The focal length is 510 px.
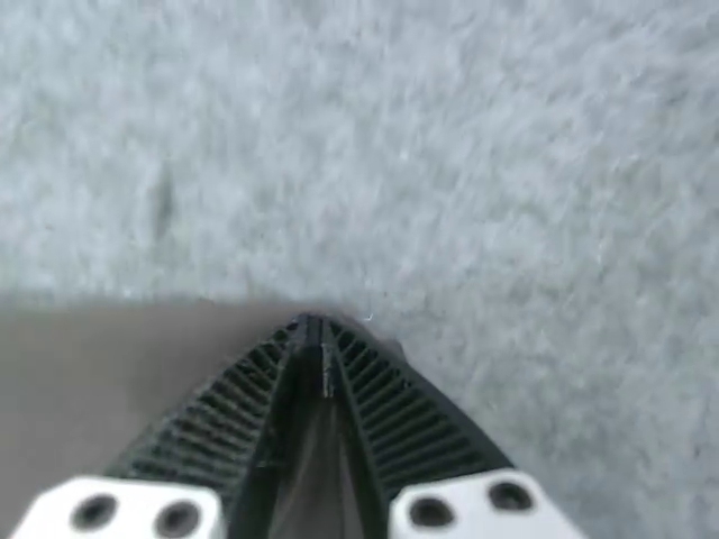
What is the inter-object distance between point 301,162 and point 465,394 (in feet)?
0.228

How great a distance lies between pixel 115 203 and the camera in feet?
0.401

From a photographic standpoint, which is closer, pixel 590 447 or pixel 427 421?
pixel 427 421

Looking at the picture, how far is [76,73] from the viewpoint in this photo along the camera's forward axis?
0.392 feet

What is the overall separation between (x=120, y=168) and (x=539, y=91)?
0.100 meters

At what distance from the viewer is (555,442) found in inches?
5.02

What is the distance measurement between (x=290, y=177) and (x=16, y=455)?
97 mm

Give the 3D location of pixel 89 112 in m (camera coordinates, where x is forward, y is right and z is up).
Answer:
(0.120, -0.062, 0.035)

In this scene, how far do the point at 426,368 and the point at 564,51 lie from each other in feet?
0.268

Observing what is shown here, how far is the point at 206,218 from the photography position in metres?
0.122

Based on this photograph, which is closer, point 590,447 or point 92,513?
point 92,513

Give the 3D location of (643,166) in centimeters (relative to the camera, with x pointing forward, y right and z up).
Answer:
(12.1, 6.8, 2.3)

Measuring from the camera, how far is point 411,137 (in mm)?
120

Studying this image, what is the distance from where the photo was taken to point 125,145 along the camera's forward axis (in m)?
0.121

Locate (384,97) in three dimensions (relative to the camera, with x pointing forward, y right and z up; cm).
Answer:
(11.9, 0.7, 3.9)

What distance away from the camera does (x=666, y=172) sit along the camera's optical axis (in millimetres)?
121

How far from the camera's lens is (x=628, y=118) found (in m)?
0.120

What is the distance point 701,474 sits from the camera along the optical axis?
12.8 centimetres

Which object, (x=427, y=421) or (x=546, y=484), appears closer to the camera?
(x=427, y=421)

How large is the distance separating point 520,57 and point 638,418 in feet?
0.302

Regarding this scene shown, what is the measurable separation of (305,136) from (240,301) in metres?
0.042
